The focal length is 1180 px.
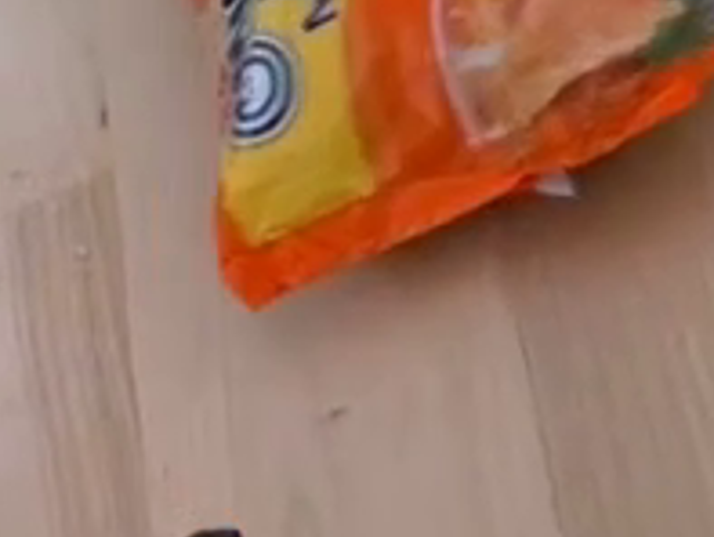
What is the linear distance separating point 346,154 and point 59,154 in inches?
4.60

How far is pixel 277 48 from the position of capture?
0.805 feet

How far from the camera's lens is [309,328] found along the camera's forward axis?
0.271m

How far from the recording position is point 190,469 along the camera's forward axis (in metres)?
0.272

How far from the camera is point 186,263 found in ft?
0.956

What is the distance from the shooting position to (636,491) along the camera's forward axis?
8.93 inches

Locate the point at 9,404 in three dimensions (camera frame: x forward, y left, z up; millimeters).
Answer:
(302, 87, -35)

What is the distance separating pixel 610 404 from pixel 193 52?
14.6cm

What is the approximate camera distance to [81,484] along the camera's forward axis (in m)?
0.284

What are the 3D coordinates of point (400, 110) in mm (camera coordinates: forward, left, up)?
(229, -9, 30)

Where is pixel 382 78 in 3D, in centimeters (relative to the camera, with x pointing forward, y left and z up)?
(23.1, -0.5, 3.6)

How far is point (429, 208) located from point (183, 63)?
0.111 meters

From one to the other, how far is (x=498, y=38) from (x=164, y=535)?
134 mm

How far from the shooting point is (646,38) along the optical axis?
0.212m

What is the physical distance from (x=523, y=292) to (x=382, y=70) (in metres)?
0.056

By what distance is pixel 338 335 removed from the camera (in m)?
0.267

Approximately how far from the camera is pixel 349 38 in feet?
0.778
